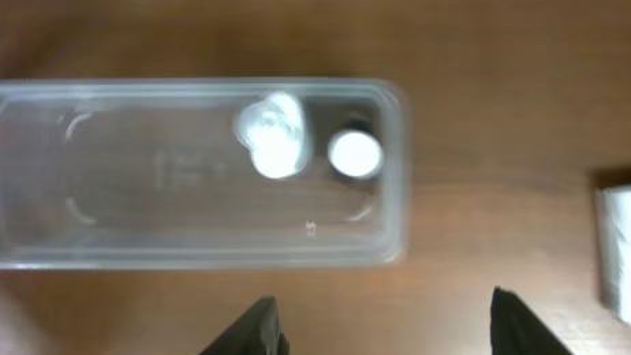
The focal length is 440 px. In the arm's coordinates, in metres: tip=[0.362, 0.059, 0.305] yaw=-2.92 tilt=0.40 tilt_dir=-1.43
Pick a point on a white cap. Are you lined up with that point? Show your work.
White cap: at (354, 146)
Where the gripper would land: (357, 186)
Error right in the picture ≈ -0.004 m
Error up in the picture ≈ 0.037 m
Picture right, in the arm's axes = (cos(yaw), sin(yaw)) = (cos(-2.92), sin(-2.92)) = (-0.976, -0.220)
Picture up, in the arm's axes = (-sin(yaw), cos(yaw)) = (0.220, -0.976)
Move = error right * picture right + error up * picture up = -0.004 * (-0.976, -0.220) + 0.037 * (0.220, -0.976) = (0.012, -0.035) m
Target = tip + move = (0.362, 0.059) + (0.012, -0.035) = (0.374, 0.024) m
Distance to move = sqrt(0.012^2 + (-0.035)^2) = 0.037 m
Lined up (within 0.02 m)? 0.037 >= 0.02, so no
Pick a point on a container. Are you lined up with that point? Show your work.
Container: at (105, 179)
Where the gripper would land: (357, 186)
Error right in the picture ≈ -0.236 m
Error up in the picture ≈ 0.005 m
Picture right, in the arm's axes = (cos(yaw), sin(yaw)) = (cos(-2.92), sin(-2.92)) = (-0.976, -0.220)
Picture up, in the arm's axes = (-sin(yaw), cos(yaw)) = (0.220, -0.976)
Move = error right * picture right + error up * picture up = -0.236 * (-0.976, -0.220) + 0.005 * (0.220, -0.976) = (0.231, 0.047) m
Target = tip + move = (0.362, 0.059) + (0.231, 0.047) = (0.593, 0.106) m
Distance to move = sqrt(0.231^2 + 0.047^2) = 0.236 m
Lined up (within 0.02 m)? 0.236 >= 0.02, so no
